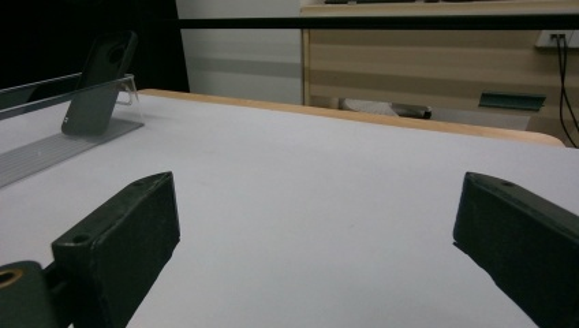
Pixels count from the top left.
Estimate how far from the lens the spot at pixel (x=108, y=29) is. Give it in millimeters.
I'd say 1153mm.
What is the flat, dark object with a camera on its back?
It is a smartphone.
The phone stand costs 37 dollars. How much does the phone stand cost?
The phone stand costs 37 dollars.
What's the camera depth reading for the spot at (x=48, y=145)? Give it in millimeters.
Estimated at 333mm.
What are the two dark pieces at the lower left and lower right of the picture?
They are the fingers of a gripper.
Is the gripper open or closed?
The gripper is open.
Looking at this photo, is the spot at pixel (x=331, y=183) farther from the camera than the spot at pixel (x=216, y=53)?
no
